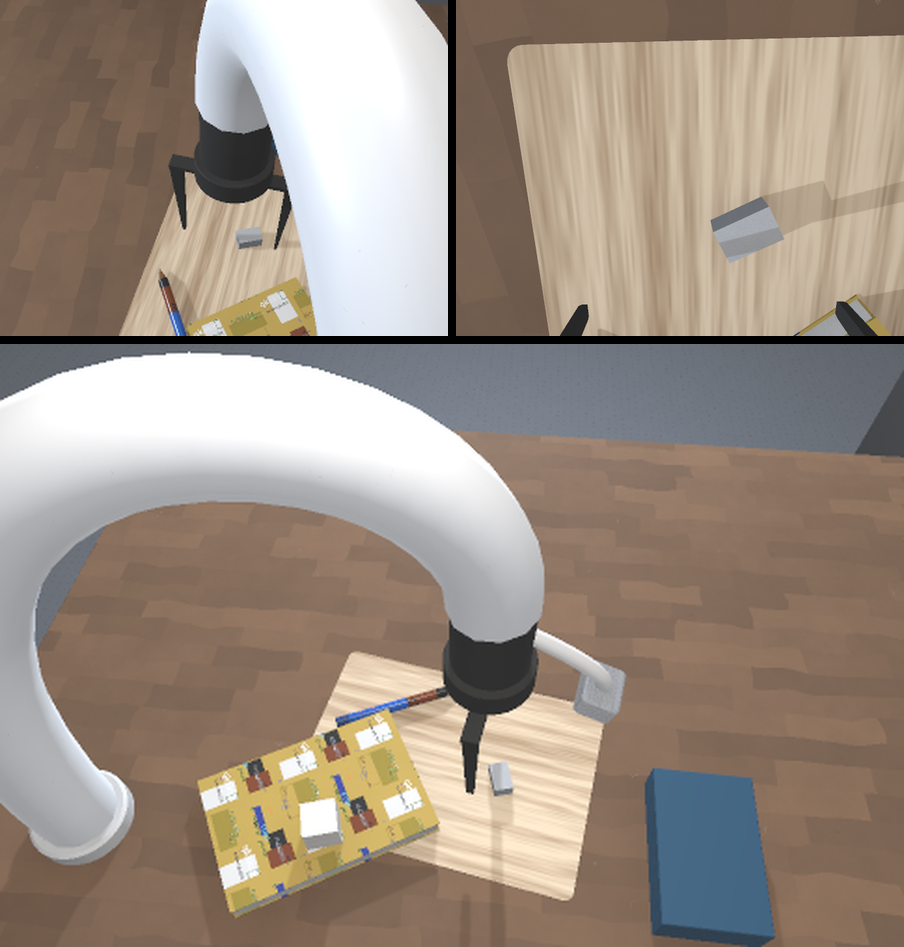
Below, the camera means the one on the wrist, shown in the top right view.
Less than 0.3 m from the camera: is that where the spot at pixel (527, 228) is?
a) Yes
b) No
a
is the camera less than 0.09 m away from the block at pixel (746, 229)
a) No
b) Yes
a
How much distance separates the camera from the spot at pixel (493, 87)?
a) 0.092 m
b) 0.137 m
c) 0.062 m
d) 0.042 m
b
